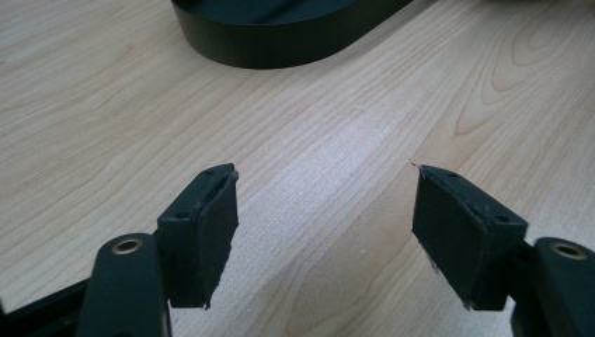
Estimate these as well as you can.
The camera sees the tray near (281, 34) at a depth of 0.18 m.
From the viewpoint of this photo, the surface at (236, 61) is 0.20 m away.
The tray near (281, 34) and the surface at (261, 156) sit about 0.08 m from each other.
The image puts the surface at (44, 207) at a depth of 0.15 m.
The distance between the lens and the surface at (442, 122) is 0.17 m.
